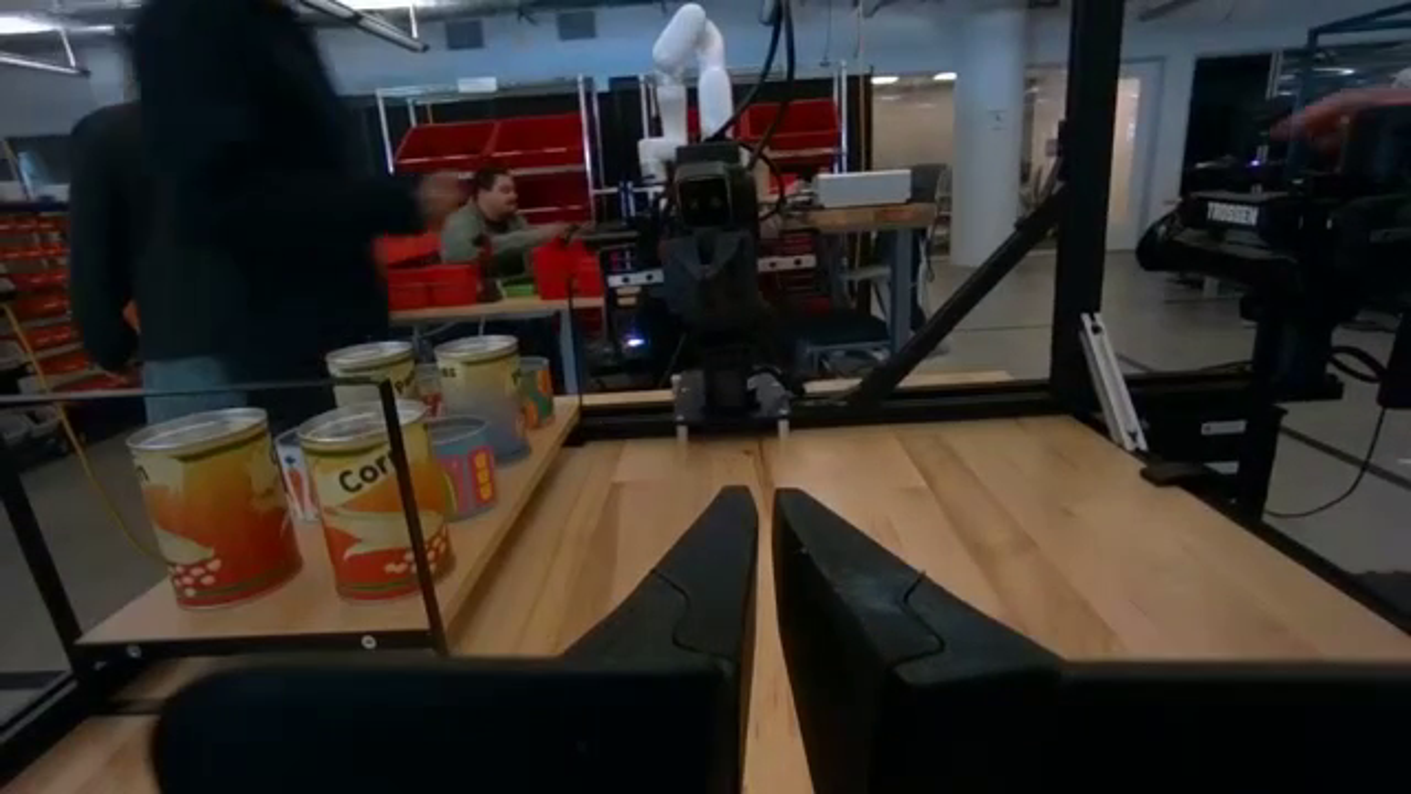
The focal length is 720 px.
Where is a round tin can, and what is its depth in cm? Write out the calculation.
Position in the image: (477, 360)
Endpoints: (443, 404), (519, 396)
Span in pixels = √((519 − 443)² + (404 − 396)²) = 76 px
True span ≈ 5.9 cm
Depth = focal length × true span ÷ span in pixels = 720 × 5.9 ÷ 76 = 55.9 cm
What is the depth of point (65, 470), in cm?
336.9
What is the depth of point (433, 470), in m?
0.411
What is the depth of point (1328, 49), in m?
4.675
